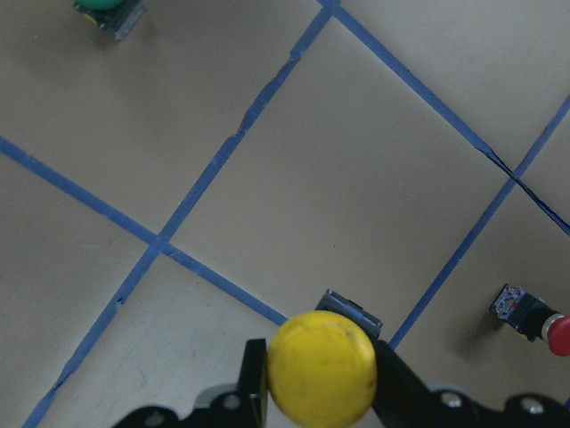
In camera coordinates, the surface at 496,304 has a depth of 416 millimeters.
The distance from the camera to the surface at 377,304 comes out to 393 millimeters.
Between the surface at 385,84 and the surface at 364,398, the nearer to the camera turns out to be the surface at 364,398.
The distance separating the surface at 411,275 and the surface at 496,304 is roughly 100 millimeters.
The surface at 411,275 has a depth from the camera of 396 millimeters.
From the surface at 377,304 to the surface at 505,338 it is 154 millimeters.
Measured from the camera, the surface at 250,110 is 337 millimeters away.
